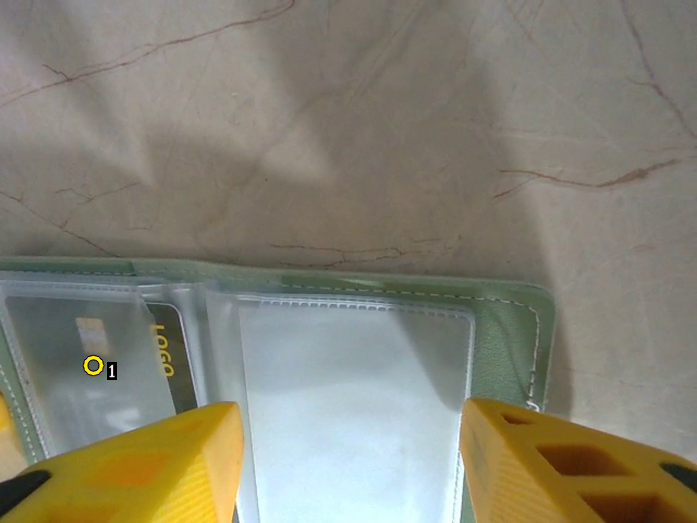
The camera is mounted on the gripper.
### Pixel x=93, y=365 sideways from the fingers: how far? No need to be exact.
left: 7 cm

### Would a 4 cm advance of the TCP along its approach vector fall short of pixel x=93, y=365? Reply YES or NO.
NO

